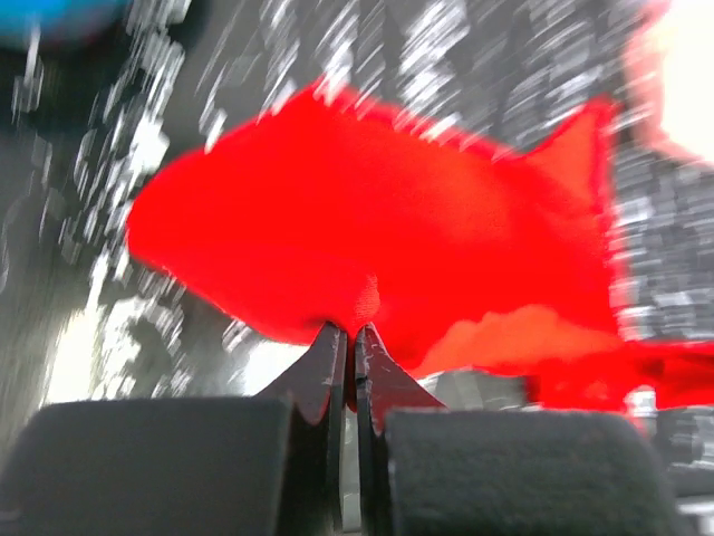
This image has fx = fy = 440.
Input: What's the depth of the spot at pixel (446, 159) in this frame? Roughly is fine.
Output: 474 mm
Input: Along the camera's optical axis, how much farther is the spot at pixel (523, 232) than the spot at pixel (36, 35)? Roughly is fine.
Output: 168 mm
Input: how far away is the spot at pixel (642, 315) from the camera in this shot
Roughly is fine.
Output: 582 mm
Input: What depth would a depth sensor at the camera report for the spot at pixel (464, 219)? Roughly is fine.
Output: 467 mm
